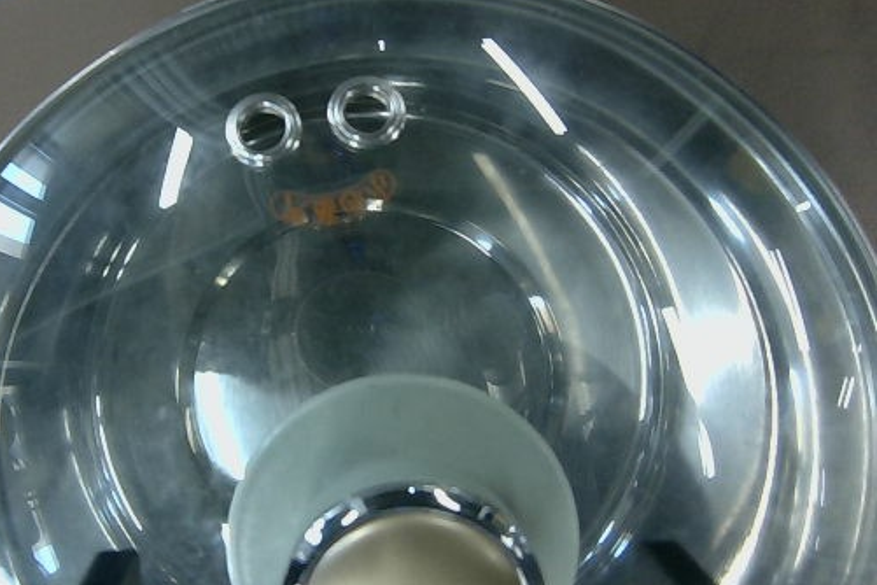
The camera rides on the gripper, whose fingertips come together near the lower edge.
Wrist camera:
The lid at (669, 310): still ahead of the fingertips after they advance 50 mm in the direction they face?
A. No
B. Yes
B
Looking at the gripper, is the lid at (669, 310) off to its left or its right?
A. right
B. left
A
